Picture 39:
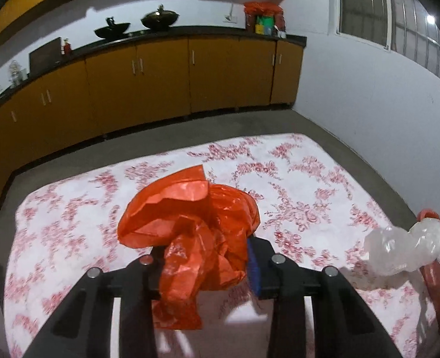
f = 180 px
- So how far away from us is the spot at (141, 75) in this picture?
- 1.06 meters.
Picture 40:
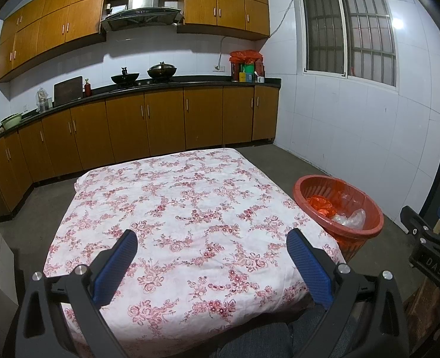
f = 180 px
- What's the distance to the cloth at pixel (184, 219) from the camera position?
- 0.35 meters.
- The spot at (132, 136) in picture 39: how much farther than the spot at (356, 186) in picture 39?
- 1.07 meters.
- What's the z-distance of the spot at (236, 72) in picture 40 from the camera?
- 2.09 meters.
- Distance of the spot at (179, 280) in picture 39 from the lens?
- 0.07 meters.
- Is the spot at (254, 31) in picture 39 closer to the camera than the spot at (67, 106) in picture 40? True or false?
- False.
